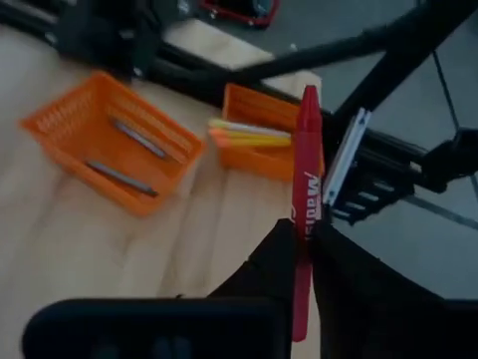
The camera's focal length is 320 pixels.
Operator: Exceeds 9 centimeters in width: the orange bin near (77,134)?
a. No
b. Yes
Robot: b
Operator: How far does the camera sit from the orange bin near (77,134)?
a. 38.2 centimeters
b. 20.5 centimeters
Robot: a
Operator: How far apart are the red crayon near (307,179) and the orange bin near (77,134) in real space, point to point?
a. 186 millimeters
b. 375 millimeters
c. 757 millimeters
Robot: b
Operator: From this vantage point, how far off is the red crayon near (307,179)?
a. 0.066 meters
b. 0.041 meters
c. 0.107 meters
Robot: c
